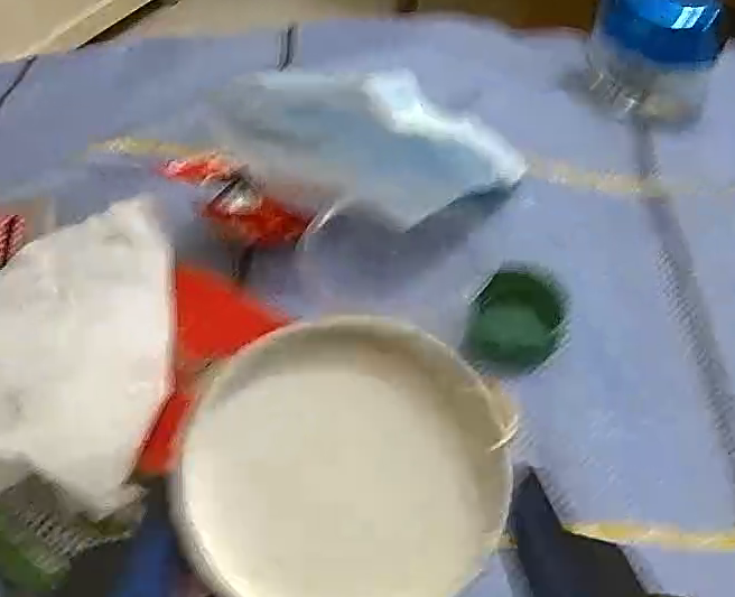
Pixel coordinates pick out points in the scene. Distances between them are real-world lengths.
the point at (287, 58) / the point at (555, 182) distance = 6.0 in
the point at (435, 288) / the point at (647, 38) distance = 6.4 in
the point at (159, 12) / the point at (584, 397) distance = 59.6 in
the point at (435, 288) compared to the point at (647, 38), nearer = The point at (435, 288)
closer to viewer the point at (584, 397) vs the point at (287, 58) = The point at (584, 397)
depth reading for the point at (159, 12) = 56.7 in
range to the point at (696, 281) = 9.5 in
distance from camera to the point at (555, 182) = 10.8 in
